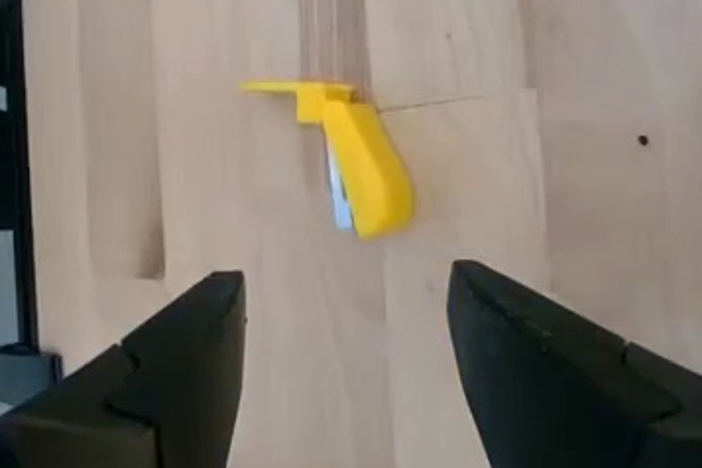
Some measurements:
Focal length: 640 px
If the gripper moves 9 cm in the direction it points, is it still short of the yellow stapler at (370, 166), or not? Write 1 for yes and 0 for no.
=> 0
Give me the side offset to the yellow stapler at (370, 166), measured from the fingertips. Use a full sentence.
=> The horizontal offset in the image from the tool tip to the yellow stapler at (370, 166) is 1.3 cm to the right.
